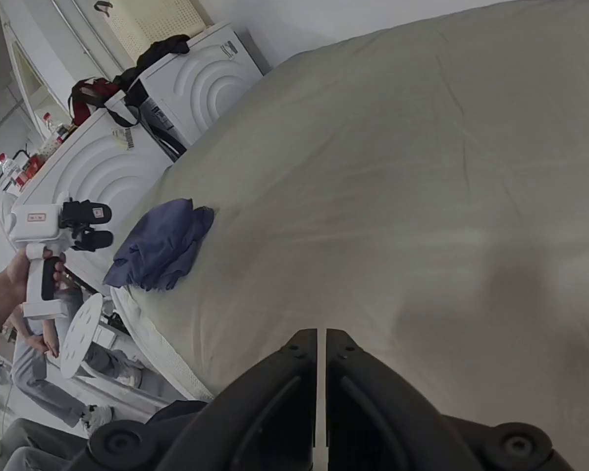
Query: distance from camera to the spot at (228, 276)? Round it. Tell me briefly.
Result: 34 cm from the camera.
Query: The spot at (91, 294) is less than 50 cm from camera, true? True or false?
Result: false
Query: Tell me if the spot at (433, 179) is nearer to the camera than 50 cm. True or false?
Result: true
